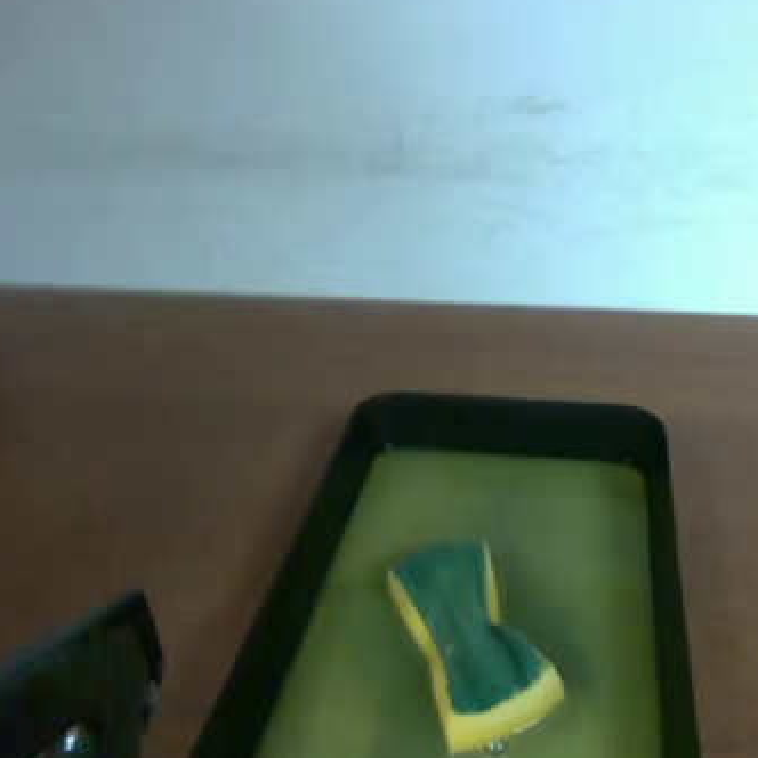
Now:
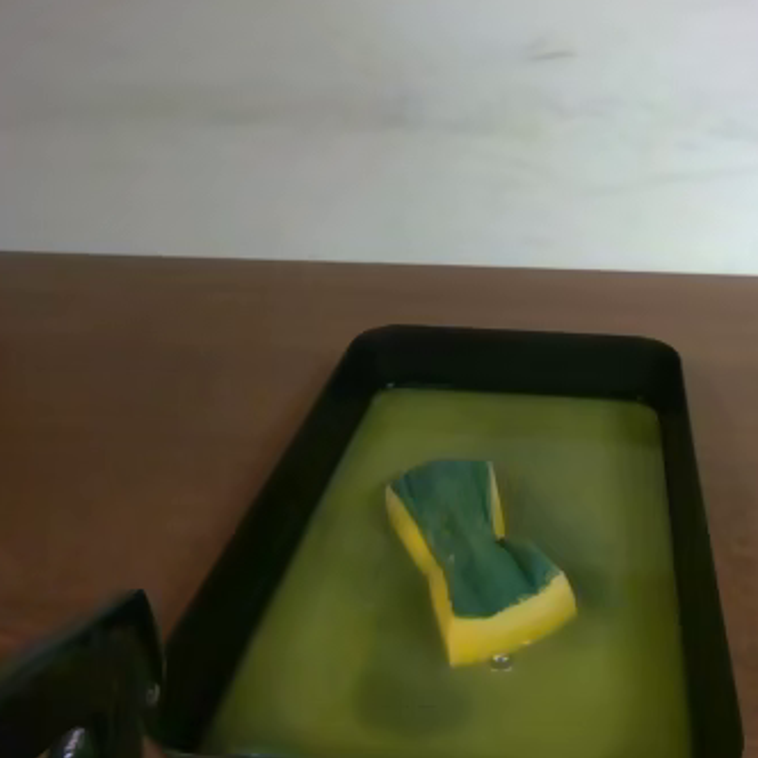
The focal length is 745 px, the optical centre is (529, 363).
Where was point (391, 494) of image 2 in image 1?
[393, 578]
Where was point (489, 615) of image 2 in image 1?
[484, 710]
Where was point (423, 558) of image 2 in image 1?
[424, 642]
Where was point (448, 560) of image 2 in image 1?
[447, 650]
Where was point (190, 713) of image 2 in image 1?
out of view
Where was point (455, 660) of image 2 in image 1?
[454, 750]
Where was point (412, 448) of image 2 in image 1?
[410, 516]
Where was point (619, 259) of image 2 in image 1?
[610, 298]
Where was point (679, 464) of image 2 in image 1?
[661, 543]
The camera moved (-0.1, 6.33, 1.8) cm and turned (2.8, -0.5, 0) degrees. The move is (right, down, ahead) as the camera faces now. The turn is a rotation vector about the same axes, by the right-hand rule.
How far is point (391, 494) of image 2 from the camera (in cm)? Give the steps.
Match in image 1: (393, 578)
Lens distortion: small
Corrected for the turn = (393, 578) rotated by (-2.8, 0.5, 0) degrees = (398, 618)
Parallax in y = 618 - 494 = 124 px
Pixels from centre = 618 - 363 = 255 px
Depth = (focal length × move down - pixels from centre × move ahead) / parallax = (745 × 6.33 - 255 × 1.8) / 124 = (4715.85 - 459) / 124 = 4256.85 / 124 = 34.3 cm
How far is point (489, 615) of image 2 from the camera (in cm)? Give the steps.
Match in image 1: (484, 710)
Lens distortion: small
Corrected for the turn = (484, 710) rotated by (-2.8, 0.5, 0) degrees = (489, 755)
Parallax in y = 755 - 615 = 140 px
Pixels from centre = 755 - 363 = 392 px
Depth = (focal length × move down - pixels from centre × move ahead) / parallax = (745 × 6.33 - 392 × 1.8) / 140 = (4715.85 - 705.6) / 140 = 4010.25 / 140 = 28.6 cm
